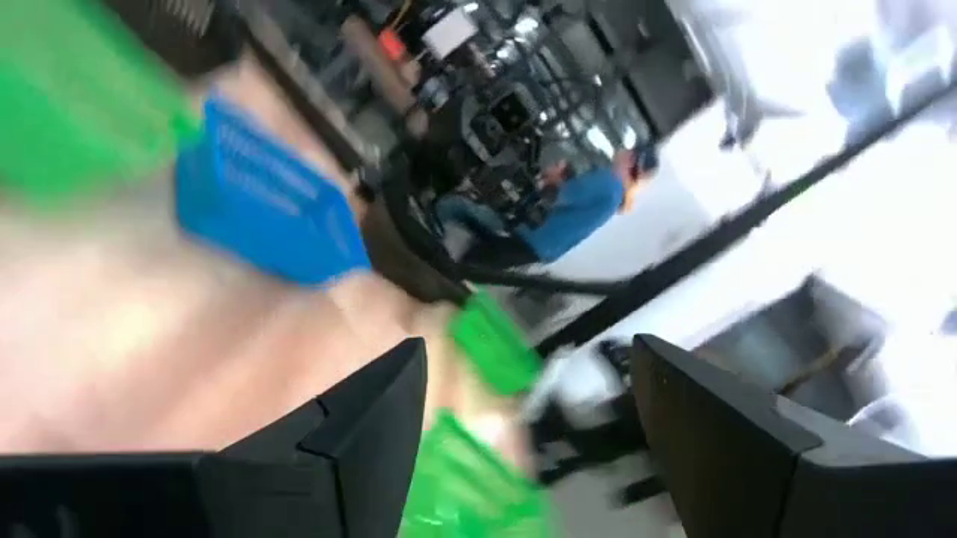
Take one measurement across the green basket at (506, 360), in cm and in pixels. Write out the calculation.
Real span ~ 15.3 cm
Edges: (465, 305), (525, 389)
Span in the image = sqrt((525 - 465)**2 + (389 - 305)**2) = 103 px
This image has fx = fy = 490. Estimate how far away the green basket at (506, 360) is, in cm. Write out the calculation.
Distance = focal length * real span / span in the image = 490 * 15.3 / 103 = 72.8 cm
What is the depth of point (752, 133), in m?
3.498
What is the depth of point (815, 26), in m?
2.764
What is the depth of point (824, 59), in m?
2.801
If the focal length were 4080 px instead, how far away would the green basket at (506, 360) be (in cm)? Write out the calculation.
Distance = focal length * real span / span in the image = 4080 * 15.3 / 103 = 606.1 cm
